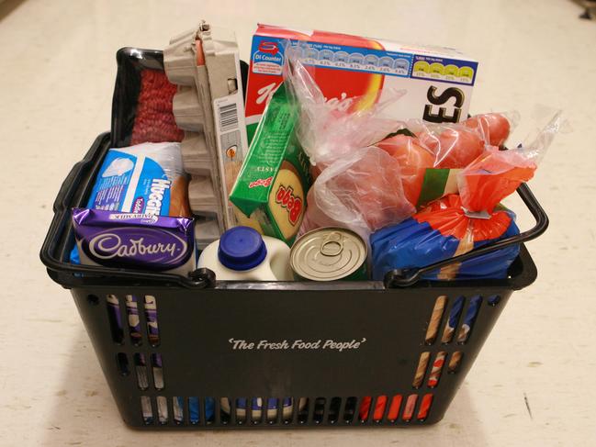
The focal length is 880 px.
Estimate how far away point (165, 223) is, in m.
0.81
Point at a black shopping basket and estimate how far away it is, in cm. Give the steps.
Location: (280, 335)
Endpoints: (85, 324), (478, 350)
Size in the image = sqrt((478 - 85)^2 + (350 - 324)^2) = 394 px
Actual size ≈ 39.6 cm
Distance from the camera = focal length * actual size / size in the image = 880 * 39.6 / 394 = 88.4 cm
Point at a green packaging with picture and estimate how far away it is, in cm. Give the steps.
Location: (274, 173)
Endpoints: (268, 234), (281, 85)
Size in the image = sqrt((281 - 268)^2 + (234 - 85)^2) = 150 px
Actual size ≈ 16.0 cm
Distance from the camera = focal length * actual size / size in the image = 880 * 16.0 / 150 = 93.9 cm
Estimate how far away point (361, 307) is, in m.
0.85
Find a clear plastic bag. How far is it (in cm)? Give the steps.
Location: (346, 159)
Endpoints: (297, 52), (376, 229)
Size in the image = sqrt((376 - 297)^2 + (229 - 52)^2) = 194 px
Actual size ≈ 20.5 cm
Distance from the camera = focal length * actual size / size in the image = 880 * 20.5 / 194 = 93.0 cm
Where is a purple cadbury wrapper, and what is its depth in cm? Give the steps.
Location: (135, 240)
Endpoints: (74, 231), (194, 249)
Size in the image = sqrt((194 - 74)^2 + (249 - 231)^2) = 121 px
Actual size ≈ 11.1 cm
Distance from the camera = focal length * actual size / size in the image = 880 * 11.1 / 121 = 80.7 cm
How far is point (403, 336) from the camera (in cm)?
87.9
